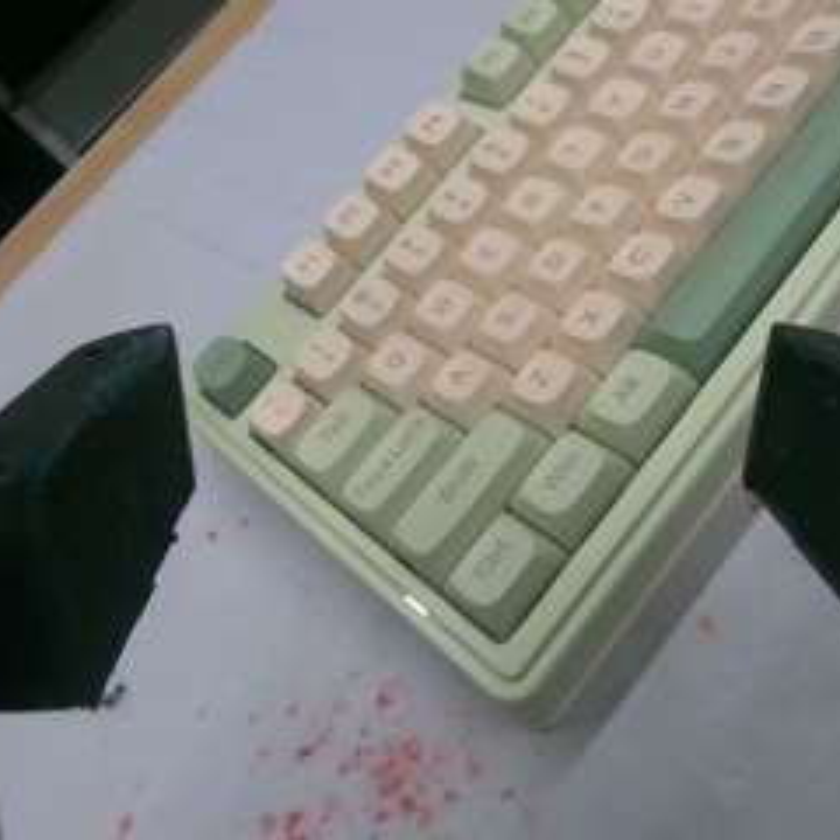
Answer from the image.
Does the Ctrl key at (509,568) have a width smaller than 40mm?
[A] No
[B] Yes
[B]
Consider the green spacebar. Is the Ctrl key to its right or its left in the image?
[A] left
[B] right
[A]
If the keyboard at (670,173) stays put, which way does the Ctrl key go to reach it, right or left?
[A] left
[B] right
[B]
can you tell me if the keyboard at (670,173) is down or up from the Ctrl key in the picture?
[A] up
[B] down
[A]
